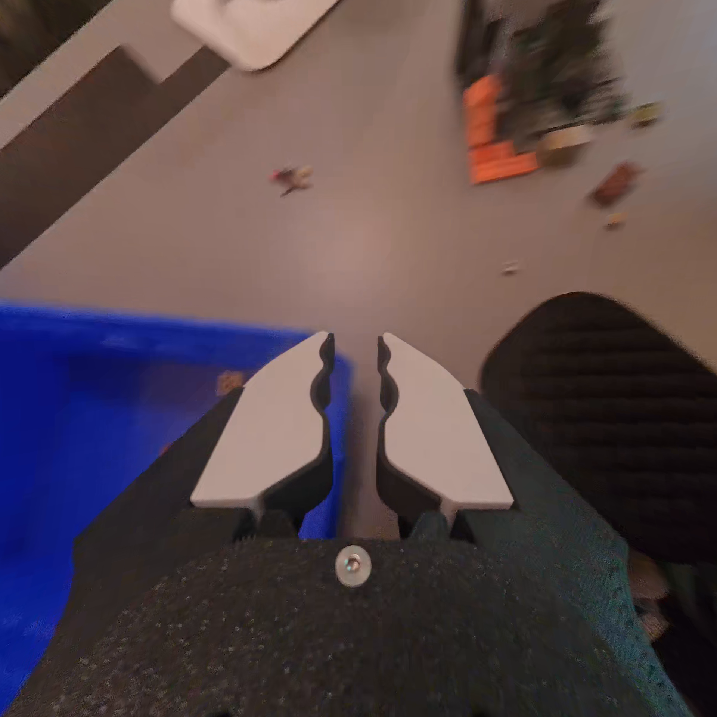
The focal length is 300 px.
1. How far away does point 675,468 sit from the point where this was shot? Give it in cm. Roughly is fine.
About 19 centimeters
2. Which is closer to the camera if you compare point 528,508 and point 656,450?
Point 528,508
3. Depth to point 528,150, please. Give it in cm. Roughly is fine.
About 25 centimeters
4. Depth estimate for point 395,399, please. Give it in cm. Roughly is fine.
About 9 centimeters
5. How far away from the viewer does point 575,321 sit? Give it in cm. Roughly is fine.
About 22 centimeters
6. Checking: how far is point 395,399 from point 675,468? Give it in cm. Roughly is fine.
About 23 centimeters
